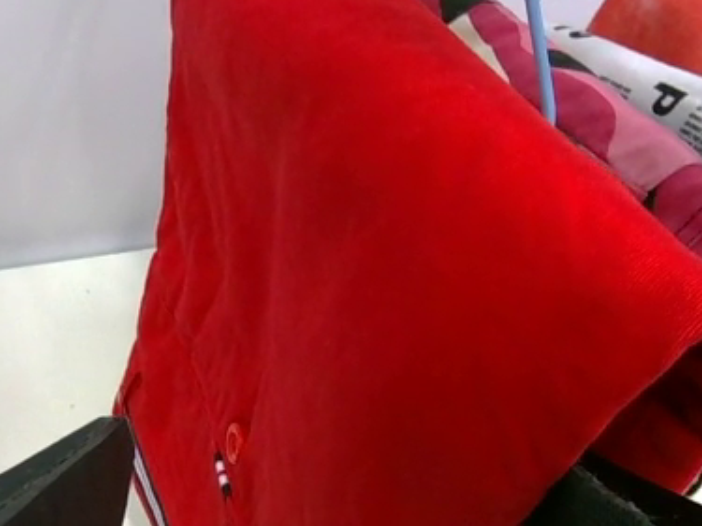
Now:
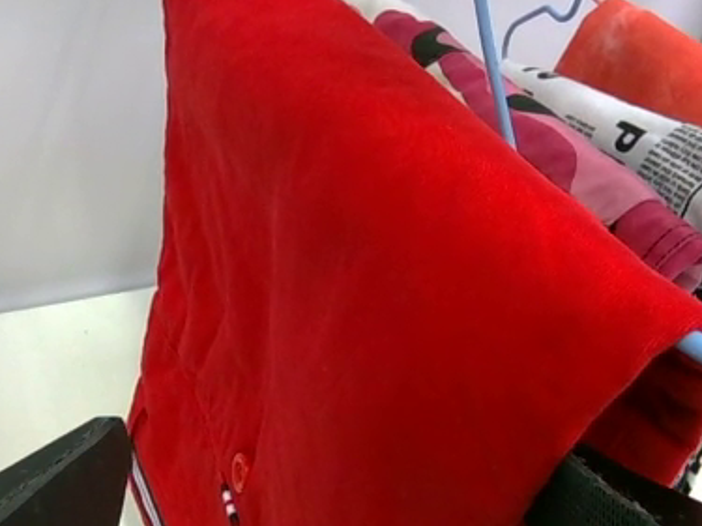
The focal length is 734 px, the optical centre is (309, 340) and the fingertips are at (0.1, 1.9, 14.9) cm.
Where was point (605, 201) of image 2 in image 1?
[645, 165]
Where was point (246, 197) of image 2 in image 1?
[250, 156]
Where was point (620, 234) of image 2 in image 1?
[658, 205]
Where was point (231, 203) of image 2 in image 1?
[234, 162]
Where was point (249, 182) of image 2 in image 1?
[255, 141]
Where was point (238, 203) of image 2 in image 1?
[242, 162]
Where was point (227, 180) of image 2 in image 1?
[231, 138]
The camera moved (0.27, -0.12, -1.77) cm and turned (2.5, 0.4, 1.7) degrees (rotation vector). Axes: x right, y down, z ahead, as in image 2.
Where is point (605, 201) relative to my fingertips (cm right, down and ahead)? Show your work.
In image 1: (645, 165)
Lens distortion: small
With the camera's turn undone = (645, 165) rotated by (-2.5, -0.4, -1.7) degrees = (631, 189)
Disparity in x = 631 - 605 = 26 px
Pixels from centre = 631 - 309 = 322 px
Depth = (focal length · move right - pixels from centre · move ahead) / disparity = (734 · 0.27 - 322 · (-1.77)) / 26 = (198.18 - (-569.94)) / 26 = 768.12 / 26 = 29.5 cm
Right of the camera = (x - centre x) · depth / focal length = (605 - 309) · 29.5 / 734 = 11.9 cm
Down from the camera = (y - centre y) · depth / focal length = (201 - 340) · 29.5 / 734 = -5.6 cm
Offset = (right, down, depth) - fingertips = (11.9, -5.6, 29.5) - (0.1, 1.9, 14.9) = (11.8, -7.5, 14.6) cm
If I closed now, would that point be between the fingertips? no
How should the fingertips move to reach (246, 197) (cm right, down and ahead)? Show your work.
In image 1: (250, 156)
Lens distortion: small
With the camera's turn undone = (250, 156) rotated by (-2.5, -0.4, -1.7) degrees = (241, 191)
Disparity in y = 191 - 197 = -6 px, too small to triangulate
Depth ≈ 20.4 cm
Right of the camera = (x - centre x) · depth / focal length = (246 - 309) · 20.4 / 734 = -1.8 cm
Down from the camera = (y - centre y) · depth / focal length = (197 - 340) · 20.4 / 734 = -4.0 cm
Offset = (right, down, depth) - fingertips = (-1.8, -4.0, 20.4) - (0.1, 1.9, 14.9) = (-1.9, -5.9, 5.5) cm
If I closed now, would that point be between the fingertips? no
